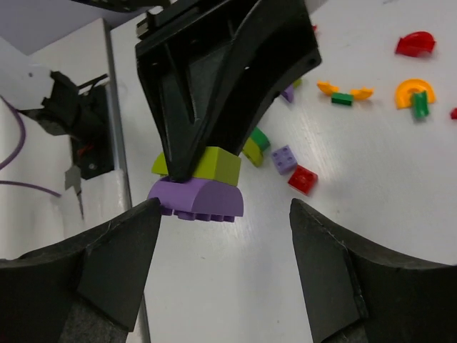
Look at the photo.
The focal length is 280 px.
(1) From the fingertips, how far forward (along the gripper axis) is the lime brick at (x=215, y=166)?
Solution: roughly 0.024 m
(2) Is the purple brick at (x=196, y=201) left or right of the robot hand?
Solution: left
